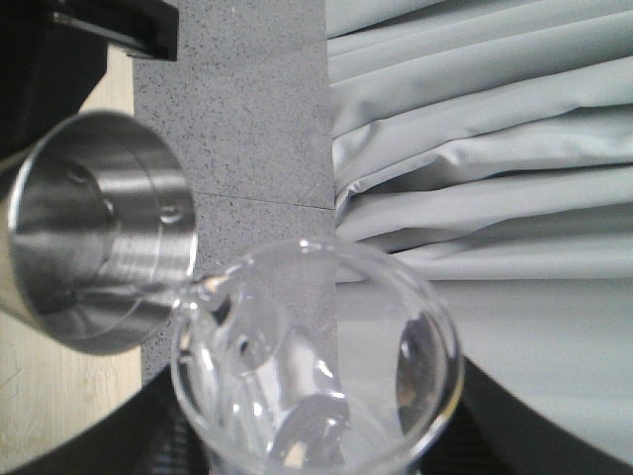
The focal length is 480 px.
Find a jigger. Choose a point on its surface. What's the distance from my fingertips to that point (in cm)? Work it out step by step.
Where the fingertips would meet: at (323, 358), depth ≈ 11.7 cm
Jigger: at (97, 217), depth ≈ 10.4 cm
Forward = object depth - fingertip depth = 10.4 - 11.7 = -1.3 cm
Right of the fingertips ≈ -4.8 cm
Down from the fingertips ≈ -3.4 cm
Straight-line distance = sqrt(forward^2 + right^2 + down^2) = sqrt((-1.3)^2 + (-4.8)^2 + (-3.4)^2) = 6.0 cm
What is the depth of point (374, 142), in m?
0.550
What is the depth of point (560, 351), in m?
0.499
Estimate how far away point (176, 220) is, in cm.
11.2
